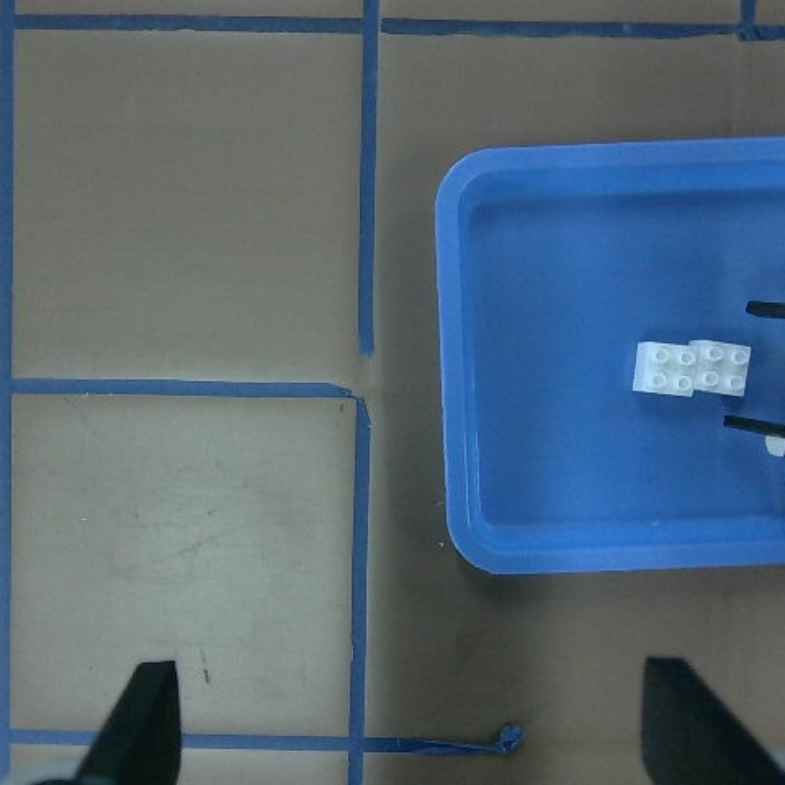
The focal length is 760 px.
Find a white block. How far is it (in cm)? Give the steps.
Location: (666, 367)
Edges: (635, 365), (693, 372)
Size in pixels = √((693 − 635)² + (372 − 365)²) = 58 px
True size ≈ 3.6 cm
Distance = focal length × true size ÷ size in pixels = 760 × 3.6 ÷ 58 = 47.2 cm
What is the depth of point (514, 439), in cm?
50.3
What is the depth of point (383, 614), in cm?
50.8
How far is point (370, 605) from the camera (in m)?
0.508
